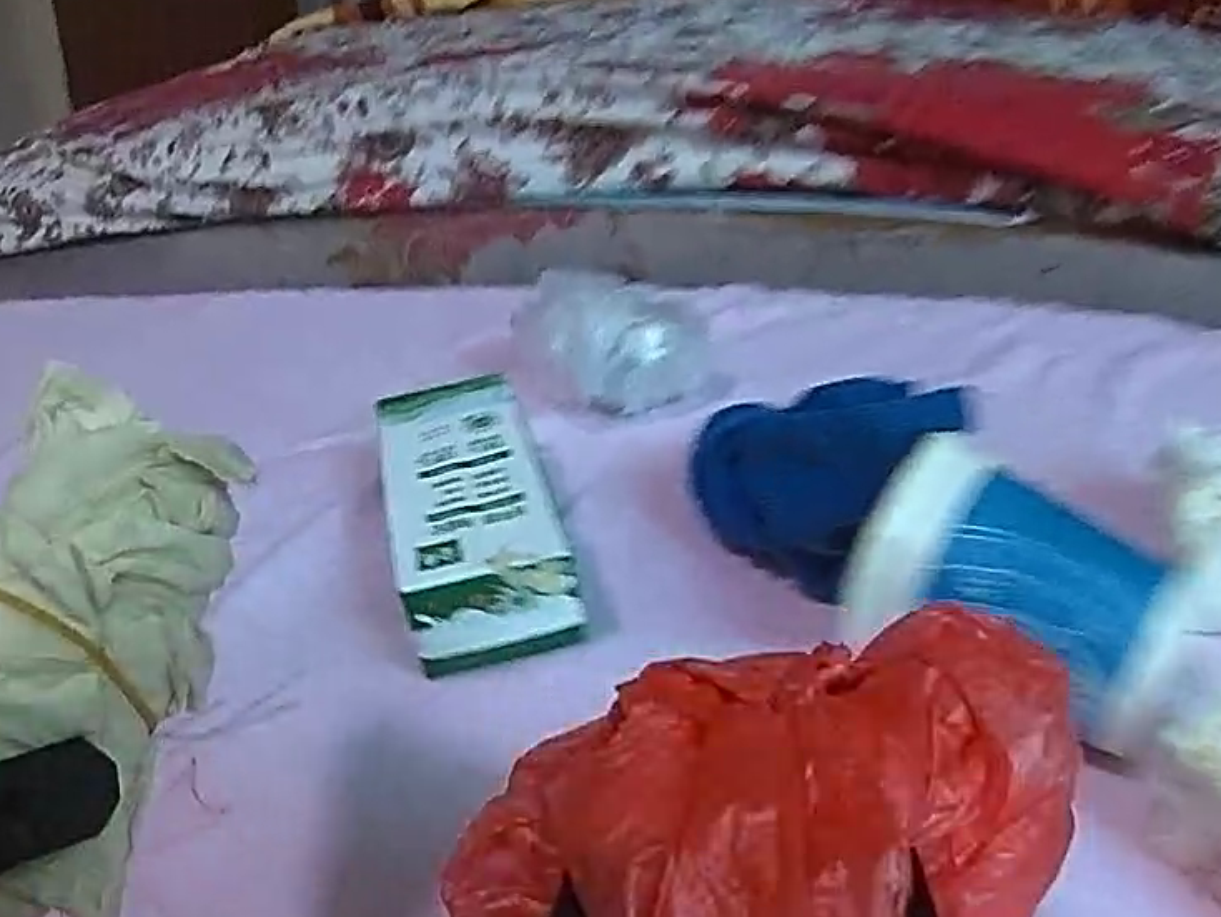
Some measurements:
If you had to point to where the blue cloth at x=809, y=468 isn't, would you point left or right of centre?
left
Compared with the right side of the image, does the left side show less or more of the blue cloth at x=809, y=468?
less
